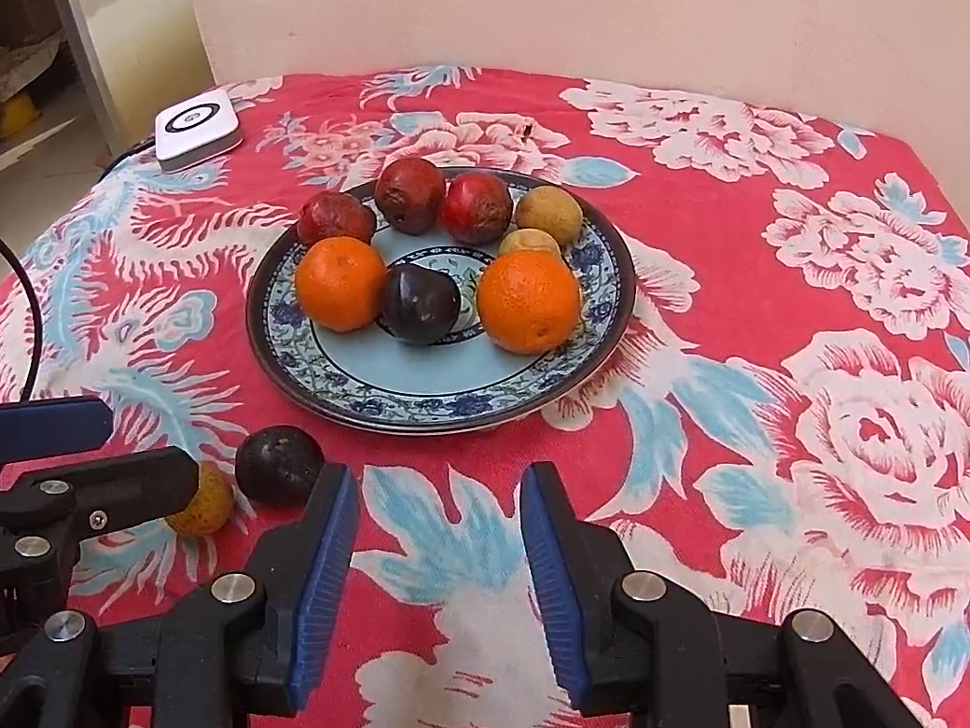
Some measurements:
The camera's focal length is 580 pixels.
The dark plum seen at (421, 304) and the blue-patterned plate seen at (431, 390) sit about 3cm from each other.
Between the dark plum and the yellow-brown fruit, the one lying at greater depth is the dark plum.
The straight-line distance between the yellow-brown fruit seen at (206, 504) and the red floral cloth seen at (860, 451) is 21cm.
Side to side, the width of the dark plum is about 3cm.
